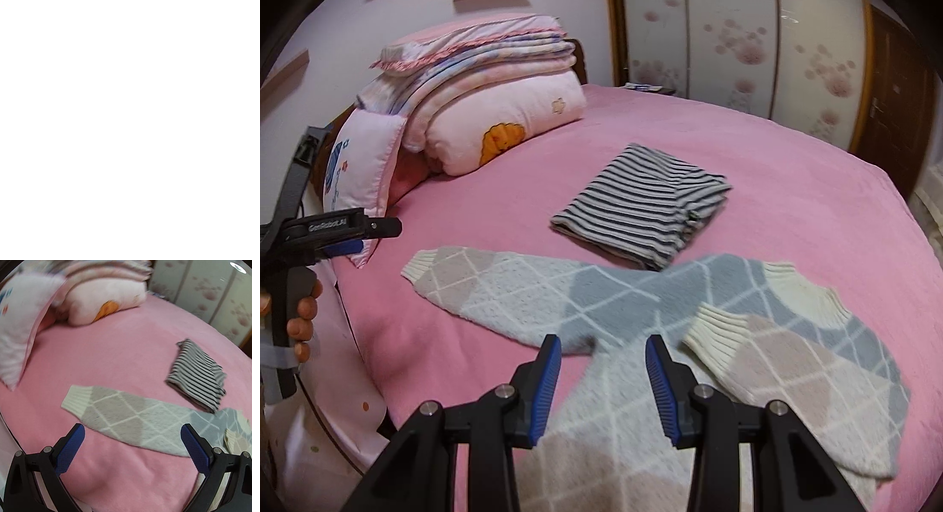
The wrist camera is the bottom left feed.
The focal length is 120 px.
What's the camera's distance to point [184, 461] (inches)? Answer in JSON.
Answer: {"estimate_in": 9.1}
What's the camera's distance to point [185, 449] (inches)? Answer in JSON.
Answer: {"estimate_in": 9.6}
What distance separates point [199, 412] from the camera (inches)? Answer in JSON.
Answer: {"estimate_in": 12.9}
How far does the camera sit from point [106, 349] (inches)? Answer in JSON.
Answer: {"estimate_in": 16.5}
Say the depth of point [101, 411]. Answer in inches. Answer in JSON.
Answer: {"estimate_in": 11.0}
